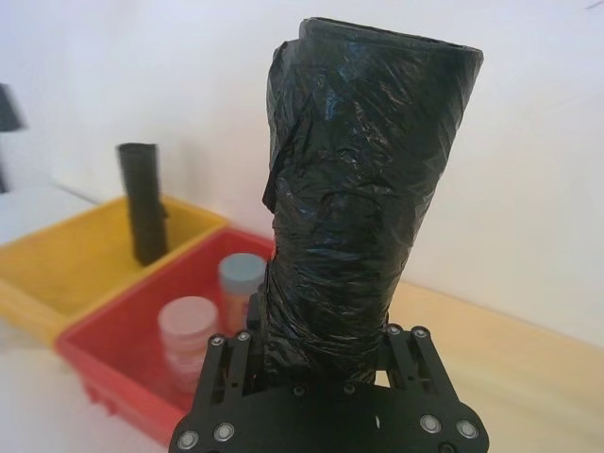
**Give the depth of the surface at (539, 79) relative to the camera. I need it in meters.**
~0.270 meters

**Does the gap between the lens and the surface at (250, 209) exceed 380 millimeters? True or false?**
true

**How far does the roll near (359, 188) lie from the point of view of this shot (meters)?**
~0.095 meters

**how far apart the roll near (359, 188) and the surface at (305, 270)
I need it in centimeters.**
~3.2 centimeters

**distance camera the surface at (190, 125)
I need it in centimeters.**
~47.7 centimeters

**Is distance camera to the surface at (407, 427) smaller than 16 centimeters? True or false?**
true

